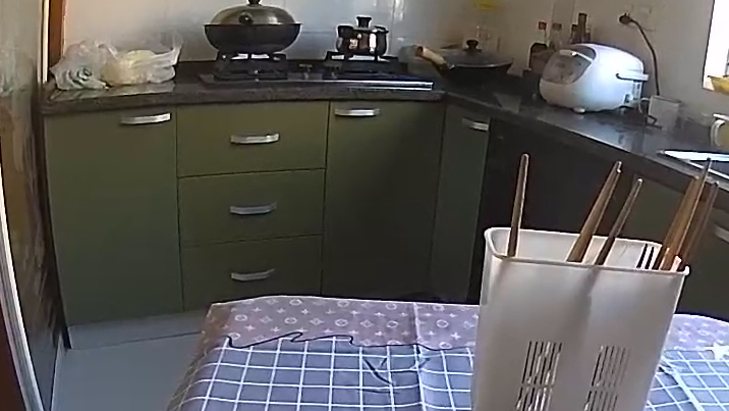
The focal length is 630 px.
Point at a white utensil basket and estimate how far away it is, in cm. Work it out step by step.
Position in the image: (572, 338)
Edge pixels: (477, 333), (661, 349)
Span in pixels = √((661 − 477)² + (349 − 333)²) = 185 px
Physical span ≈ 13.8 cm
Depth = focal length × physical span / span in pixels = 630 × 13.8 / 185 = 47.0 cm
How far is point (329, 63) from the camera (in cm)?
207.3
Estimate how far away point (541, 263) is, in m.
0.41
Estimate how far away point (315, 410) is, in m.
0.50
